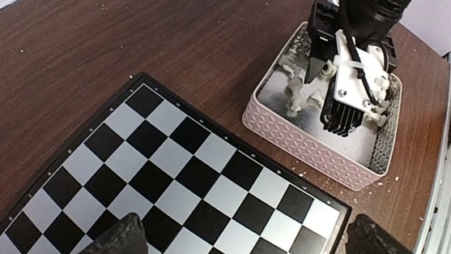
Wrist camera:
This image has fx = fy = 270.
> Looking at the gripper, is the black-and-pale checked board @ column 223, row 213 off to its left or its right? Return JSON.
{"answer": "left"}
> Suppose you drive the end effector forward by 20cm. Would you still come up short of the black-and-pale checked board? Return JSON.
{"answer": false}
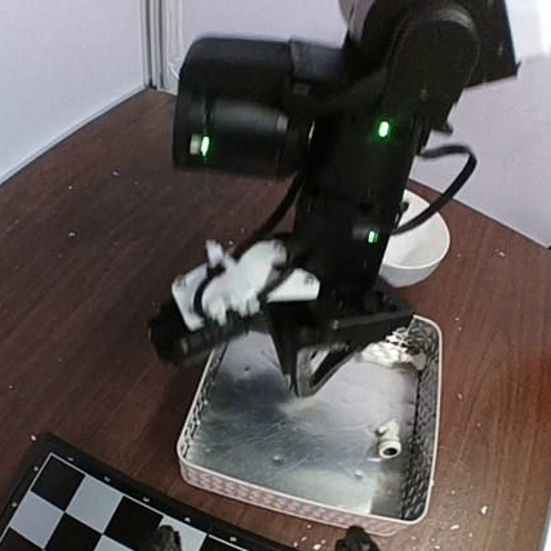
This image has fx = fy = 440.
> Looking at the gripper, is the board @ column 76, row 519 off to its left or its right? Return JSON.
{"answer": "left"}
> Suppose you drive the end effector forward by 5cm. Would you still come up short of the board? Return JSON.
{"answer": true}
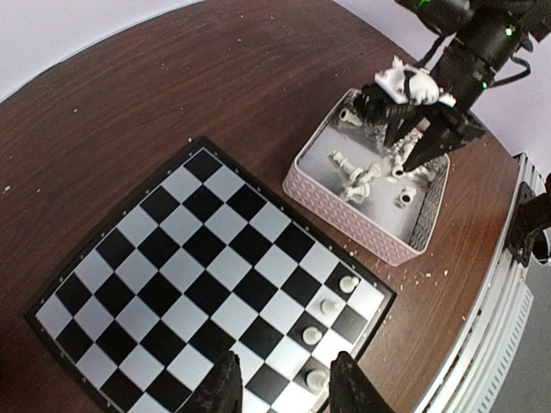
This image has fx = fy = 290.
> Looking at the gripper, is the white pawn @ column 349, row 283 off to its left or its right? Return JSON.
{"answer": "right"}
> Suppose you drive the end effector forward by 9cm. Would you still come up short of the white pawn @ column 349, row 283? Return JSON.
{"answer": true}
